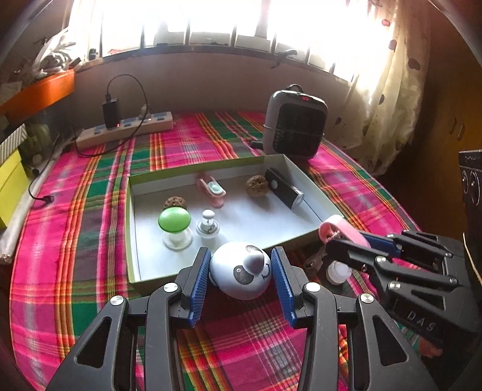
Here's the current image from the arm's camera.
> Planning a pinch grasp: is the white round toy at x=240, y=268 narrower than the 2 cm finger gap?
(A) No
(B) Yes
(A)
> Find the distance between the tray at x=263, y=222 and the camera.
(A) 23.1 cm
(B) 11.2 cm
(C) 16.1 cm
(A)
